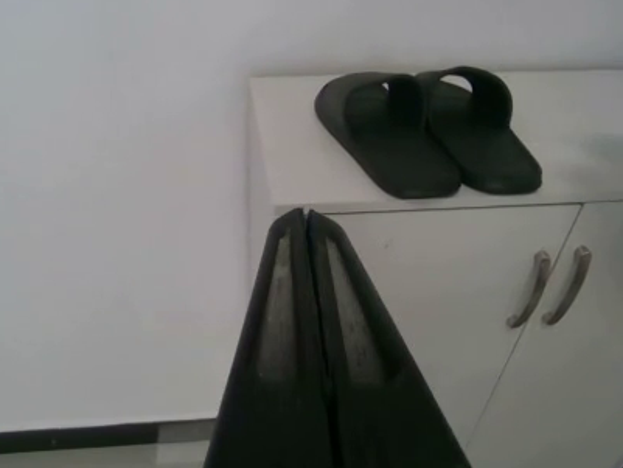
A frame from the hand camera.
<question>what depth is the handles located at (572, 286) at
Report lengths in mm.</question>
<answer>432</answer>
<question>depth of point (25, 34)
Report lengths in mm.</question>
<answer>481</answer>
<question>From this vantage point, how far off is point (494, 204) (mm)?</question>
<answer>369</answer>
